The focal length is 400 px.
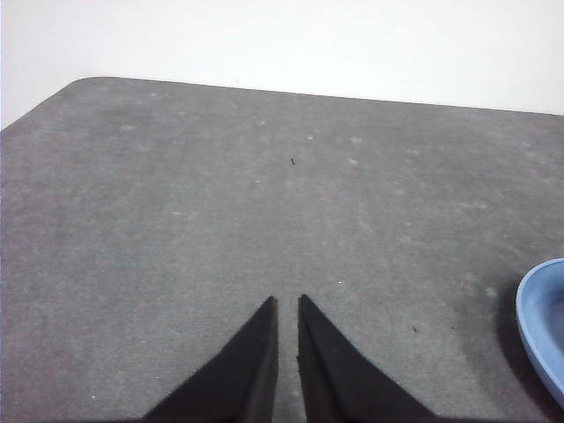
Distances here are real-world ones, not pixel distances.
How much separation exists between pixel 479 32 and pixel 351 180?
0.42m

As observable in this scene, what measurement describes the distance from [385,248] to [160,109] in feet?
1.31

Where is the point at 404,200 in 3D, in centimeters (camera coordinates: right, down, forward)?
(12.5, -1.2, 43.1)

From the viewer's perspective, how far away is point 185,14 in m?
0.64

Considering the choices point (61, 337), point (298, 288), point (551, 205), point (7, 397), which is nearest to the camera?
point (7, 397)

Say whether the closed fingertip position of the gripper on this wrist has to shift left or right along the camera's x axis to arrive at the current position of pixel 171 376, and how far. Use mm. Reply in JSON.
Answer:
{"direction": "left", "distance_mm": 68}

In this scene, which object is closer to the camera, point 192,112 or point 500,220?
point 500,220

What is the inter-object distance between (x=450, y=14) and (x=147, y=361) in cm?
68.5

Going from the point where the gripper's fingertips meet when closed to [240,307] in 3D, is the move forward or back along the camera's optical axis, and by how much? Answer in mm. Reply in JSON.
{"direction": "forward", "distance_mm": 157}

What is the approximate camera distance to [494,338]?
27.8cm

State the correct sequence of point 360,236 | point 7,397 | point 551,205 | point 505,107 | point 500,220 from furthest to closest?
point 505,107
point 551,205
point 500,220
point 360,236
point 7,397

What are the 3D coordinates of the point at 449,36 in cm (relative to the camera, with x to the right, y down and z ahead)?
(27.1, -29.6, 67.8)

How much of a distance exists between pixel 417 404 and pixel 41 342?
0.804 feet

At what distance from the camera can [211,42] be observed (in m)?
0.66

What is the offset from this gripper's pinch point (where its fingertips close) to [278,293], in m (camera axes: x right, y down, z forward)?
(-0.009, 0.030, 0.171)

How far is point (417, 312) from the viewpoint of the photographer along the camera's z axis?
293 mm

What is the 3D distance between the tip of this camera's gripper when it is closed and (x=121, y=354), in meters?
0.16

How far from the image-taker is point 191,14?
0.64 metres

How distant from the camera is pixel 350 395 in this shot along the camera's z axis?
71 millimetres

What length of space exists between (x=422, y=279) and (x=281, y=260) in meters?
0.12

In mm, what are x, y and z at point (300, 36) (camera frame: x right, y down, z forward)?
(20, -291, 665)

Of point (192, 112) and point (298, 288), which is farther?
point (192, 112)

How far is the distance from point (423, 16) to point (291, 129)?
0.31 metres

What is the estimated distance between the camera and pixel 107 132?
49.9cm

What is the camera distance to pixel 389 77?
0.71 metres

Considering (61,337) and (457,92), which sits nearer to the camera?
(61,337)

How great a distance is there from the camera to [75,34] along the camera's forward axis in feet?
2.11
